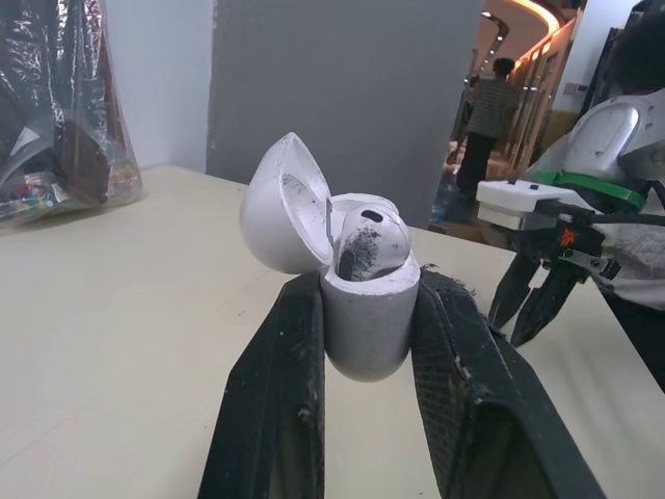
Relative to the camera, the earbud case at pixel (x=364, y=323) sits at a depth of 7.9 cm.
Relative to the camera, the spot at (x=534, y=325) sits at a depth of 29.0 cm.
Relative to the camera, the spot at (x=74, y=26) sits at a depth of 47.8 cm.
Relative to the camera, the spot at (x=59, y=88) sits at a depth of 46.1 cm.
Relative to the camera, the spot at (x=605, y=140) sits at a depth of 28.3 cm.
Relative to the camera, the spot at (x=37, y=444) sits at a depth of 21.7 cm.
